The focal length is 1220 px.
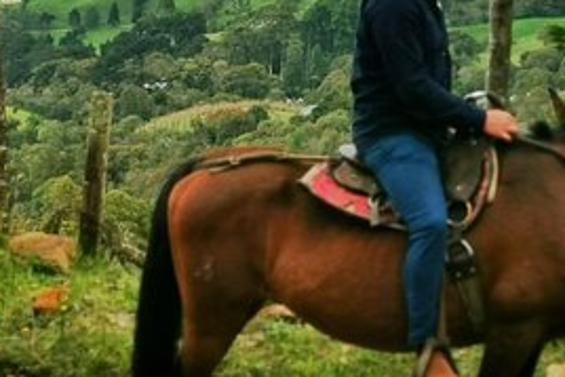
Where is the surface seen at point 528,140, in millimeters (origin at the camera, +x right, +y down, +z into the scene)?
(1142, -229, 5788)

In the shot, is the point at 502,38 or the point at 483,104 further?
the point at 502,38

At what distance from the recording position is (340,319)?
5.76 metres

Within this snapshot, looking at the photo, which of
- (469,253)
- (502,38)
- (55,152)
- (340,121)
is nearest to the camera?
(469,253)

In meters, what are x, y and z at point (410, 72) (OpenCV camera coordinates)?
(0.56, -0.51, 5.43)

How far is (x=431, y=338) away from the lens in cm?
549

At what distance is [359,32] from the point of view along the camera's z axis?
5602 mm

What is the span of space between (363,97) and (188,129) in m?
73.8

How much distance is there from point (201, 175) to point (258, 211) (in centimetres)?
34

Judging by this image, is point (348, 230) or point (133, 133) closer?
point (348, 230)

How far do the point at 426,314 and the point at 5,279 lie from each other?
4759mm

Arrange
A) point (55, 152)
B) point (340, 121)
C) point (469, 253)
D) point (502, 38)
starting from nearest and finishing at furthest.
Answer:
point (469, 253) < point (502, 38) < point (55, 152) < point (340, 121)

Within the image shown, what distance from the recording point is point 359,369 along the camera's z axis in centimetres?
810

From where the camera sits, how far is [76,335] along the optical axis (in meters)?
8.27

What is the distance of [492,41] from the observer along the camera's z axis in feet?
35.0

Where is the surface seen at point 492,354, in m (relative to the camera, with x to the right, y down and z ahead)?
(0.93, 0.74, 5.62)

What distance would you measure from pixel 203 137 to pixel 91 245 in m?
62.7

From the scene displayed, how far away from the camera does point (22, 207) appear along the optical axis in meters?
19.1

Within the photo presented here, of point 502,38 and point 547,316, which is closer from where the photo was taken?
point 547,316

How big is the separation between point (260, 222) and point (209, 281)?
36cm

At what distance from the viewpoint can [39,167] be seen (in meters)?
48.9

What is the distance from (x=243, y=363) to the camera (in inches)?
322

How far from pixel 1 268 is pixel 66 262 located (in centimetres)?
58
